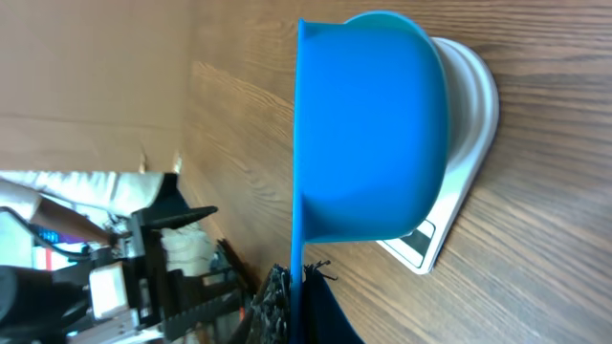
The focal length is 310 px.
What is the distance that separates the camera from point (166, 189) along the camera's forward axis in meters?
1.320

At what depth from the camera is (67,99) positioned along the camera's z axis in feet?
2.555

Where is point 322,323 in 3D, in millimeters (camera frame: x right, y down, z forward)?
(4, 30, 61)

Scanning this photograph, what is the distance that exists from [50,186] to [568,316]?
1.481 m

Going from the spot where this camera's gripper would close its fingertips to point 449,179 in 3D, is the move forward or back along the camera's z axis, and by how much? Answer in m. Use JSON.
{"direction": "forward", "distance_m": 0.185}

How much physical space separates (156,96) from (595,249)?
0.970 m

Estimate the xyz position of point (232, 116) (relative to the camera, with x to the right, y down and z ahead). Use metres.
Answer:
(-0.162, -0.125, 0.713)

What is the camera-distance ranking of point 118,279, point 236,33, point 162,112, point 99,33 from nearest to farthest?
point 118,279, point 236,33, point 99,33, point 162,112

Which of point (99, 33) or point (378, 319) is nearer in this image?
point (378, 319)

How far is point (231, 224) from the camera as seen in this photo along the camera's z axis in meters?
0.721

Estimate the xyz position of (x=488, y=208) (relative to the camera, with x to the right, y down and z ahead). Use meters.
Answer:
(0.165, 0.034, 0.276)

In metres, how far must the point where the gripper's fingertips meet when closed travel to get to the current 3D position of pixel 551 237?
0.242

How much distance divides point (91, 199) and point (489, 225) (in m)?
1.410

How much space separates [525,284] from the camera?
0.829ft

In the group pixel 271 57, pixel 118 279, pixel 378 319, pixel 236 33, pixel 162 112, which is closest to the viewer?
pixel 118 279

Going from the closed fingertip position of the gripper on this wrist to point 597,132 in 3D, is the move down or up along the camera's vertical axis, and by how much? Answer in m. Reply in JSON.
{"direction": "up", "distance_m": 0.062}

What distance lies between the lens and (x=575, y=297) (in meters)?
0.228

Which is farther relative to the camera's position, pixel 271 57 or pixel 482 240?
pixel 271 57

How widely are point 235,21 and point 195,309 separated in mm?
618

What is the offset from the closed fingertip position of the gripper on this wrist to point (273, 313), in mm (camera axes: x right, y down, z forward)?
(-6, -5, -30)

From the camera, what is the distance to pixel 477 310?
0.930 feet

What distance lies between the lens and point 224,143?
0.755 metres

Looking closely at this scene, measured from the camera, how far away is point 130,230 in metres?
0.337

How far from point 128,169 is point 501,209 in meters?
1.000

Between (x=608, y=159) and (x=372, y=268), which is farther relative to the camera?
(x=372, y=268)

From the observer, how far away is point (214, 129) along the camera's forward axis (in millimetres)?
802

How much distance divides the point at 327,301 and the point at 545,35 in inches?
11.22
